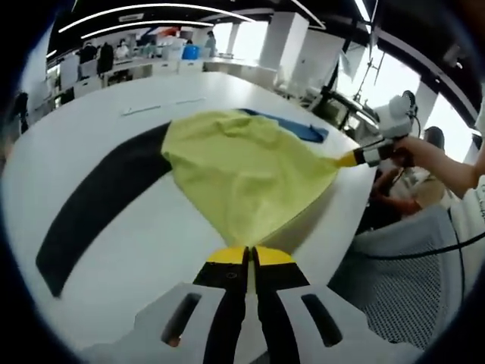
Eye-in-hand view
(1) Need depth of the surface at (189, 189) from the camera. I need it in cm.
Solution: 21.8 cm
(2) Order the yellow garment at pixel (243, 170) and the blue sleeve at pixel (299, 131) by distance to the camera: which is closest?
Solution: the yellow garment
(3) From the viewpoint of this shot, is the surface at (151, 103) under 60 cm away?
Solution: yes
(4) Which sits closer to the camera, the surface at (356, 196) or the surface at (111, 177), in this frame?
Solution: the surface at (111, 177)
